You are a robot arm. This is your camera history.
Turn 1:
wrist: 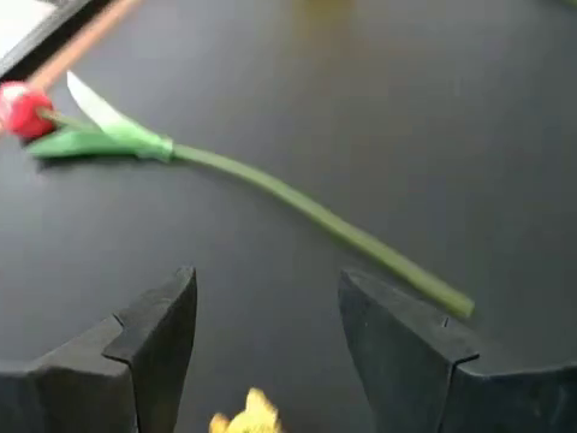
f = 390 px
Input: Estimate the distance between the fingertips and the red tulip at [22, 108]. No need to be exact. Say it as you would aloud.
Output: Two hundred thirty-four millimetres
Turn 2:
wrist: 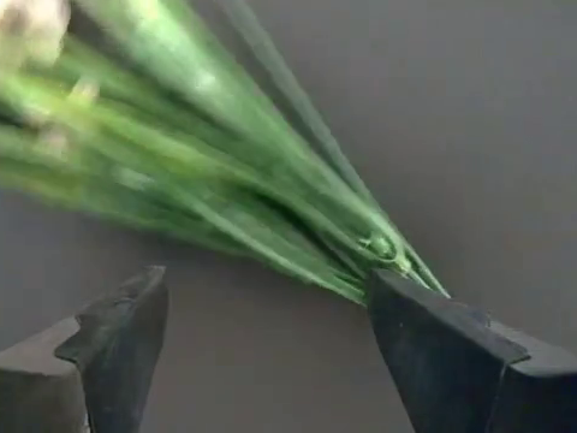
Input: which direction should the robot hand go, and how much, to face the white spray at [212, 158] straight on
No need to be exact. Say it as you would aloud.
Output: Left: seventeen millimetres, up: thirty-four millimetres
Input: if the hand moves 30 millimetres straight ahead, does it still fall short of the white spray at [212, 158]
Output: No
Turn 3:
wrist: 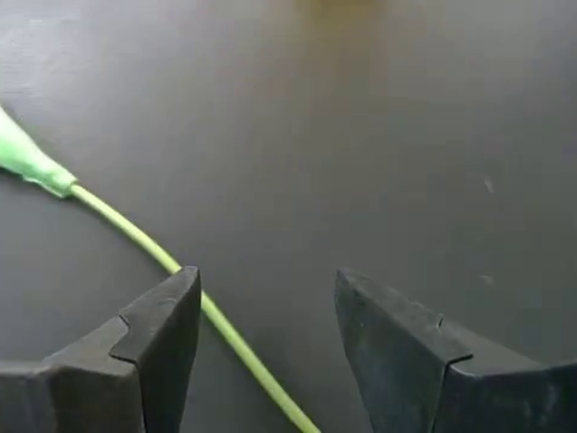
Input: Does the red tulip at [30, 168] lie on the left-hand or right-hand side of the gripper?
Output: Left
